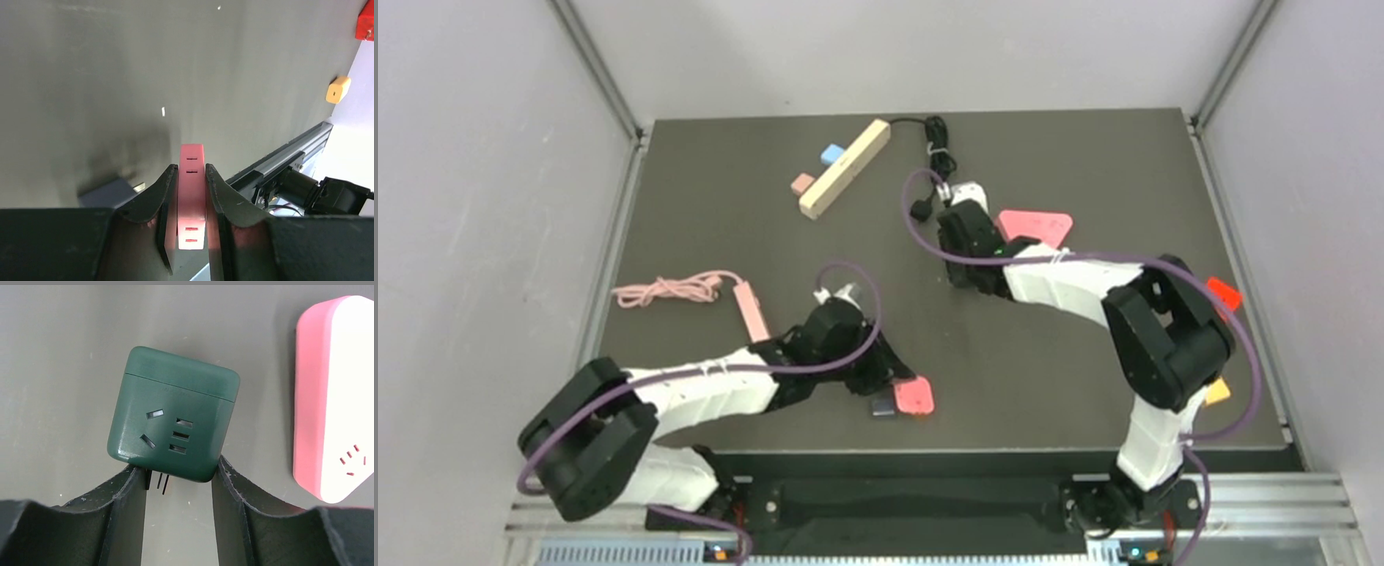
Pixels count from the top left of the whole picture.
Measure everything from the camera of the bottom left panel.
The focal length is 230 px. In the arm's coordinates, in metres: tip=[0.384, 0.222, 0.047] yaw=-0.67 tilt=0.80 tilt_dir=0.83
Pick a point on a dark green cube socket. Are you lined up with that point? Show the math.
Dark green cube socket: at (174, 419)
Where the gripper would land if lowered straight down: (181, 458)
Offset right in the image ≈ -0.005 m
Offset up in the image ≈ 0.026 m
Image right, in the arm's axes = (cos(yaw), sin(yaw)) = (cos(-0.67), sin(-0.67)) = (0.784, -0.621)
Image up, in the arm's axes = (-sin(yaw), cos(yaw)) = (0.621, 0.784)
Move = offset right × image right + offset up × image up = -0.005 × (0.784, -0.621) + 0.026 × (0.621, 0.784) = (0.012, 0.023) m
New position = tip + move = (0.384, 0.222) + (0.012, 0.023) = (0.396, 0.245) m
Length of the move = √(0.012² + 0.023²) = 0.026 m
Lined up (within 0.02 m)? 0.026 ≥ 0.02, so no
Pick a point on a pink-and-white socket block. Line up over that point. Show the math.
Pink-and-white socket block: at (333, 399)
Where the gripper would land if lowered straight down: (181, 458)
Offset right in the image ≈ 0.095 m
Offset up in the image ≈ 0.038 m
Image right, in the arm's axes = (cos(yaw), sin(yaw)) = (cos(-0.67), sin(-0.67)) = (0.784, -0.621)
Image up, in the arm's axes = (-sin(yaw), cos(yaw)) = (0.621, 0.784)
Move = offset right × image right + offset up × image up = 0.095 × (0.784, -0.621) + 0.038 × (0.621, 0.784) = (0.098, -0.029) m
New position = tip + move = (0.384, 0.222) + (0.098, -0.029) = (0.482, 0.193) m
Length of the move = √(0.098² + (-0.029)²) = 0.102 m
Lined up before the move (within 0.02 m)? 0.102 ≥ 0.02, so no
